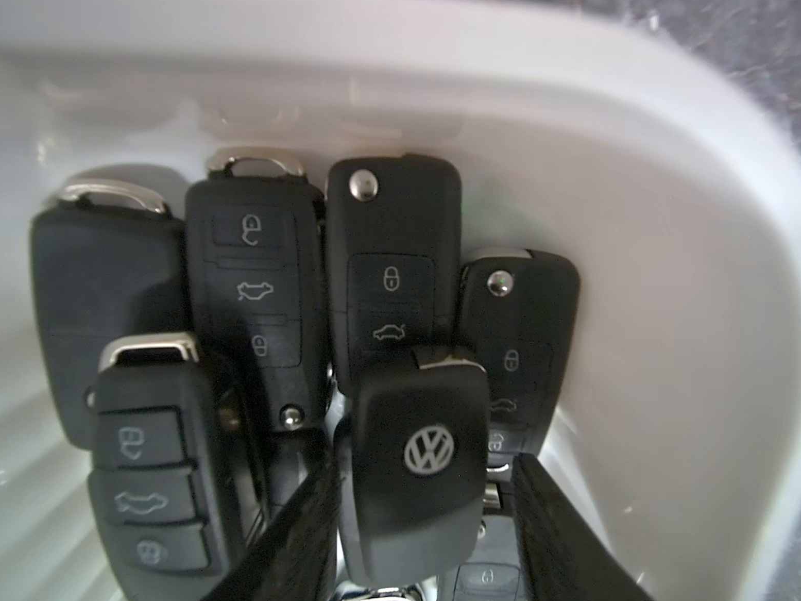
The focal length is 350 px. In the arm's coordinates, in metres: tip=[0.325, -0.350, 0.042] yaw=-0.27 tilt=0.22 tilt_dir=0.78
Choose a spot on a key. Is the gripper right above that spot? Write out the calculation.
Key: pixel (421, 487)
Spot straight below the gripper: (426, 480)
Gap right in the picture ≈ -0.003 m
Gap up in the picture ≈ 0.011 m (as if seen from straight overhead; perspective puts the point's pixel below the landing spot)
Picture right, in the arm's axes = (cos(yaw), sin(yaw)) = (cos(-0.27), sin(-0.27)) = (0.964, -0.267)
Picture up, in the arm's axes = (-sin(yaw), cos(yaw)) = (0.267, 0.964)
Move = gap right × picture right + gap up × picture up = -0.003 × (0.964, -0.267) + 0.011 × (0.267, 0.964) = (0.000, 0.011) m
Goal = tip + move = (0.325, -0.350) + (0.000, 0.011) = (0.325, -0.339) m
Distance to move = √(0.000² + 0.011²) = 0.011 m
Lined up (within 0.02 m)? 0.011 < 0.02, so yes
